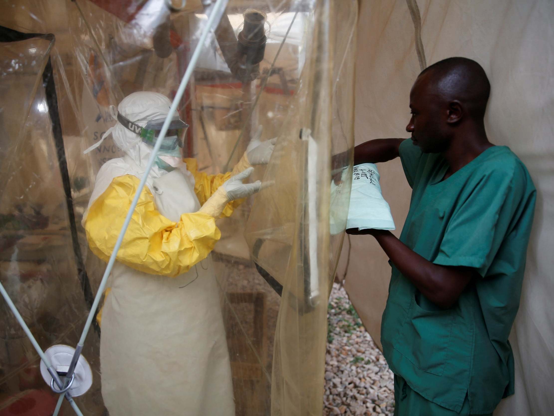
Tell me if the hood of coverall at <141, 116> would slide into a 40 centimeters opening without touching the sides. Yep
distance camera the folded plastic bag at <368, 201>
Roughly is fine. Around 122 centimeters
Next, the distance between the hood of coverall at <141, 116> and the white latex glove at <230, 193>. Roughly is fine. Around 37 centimeters
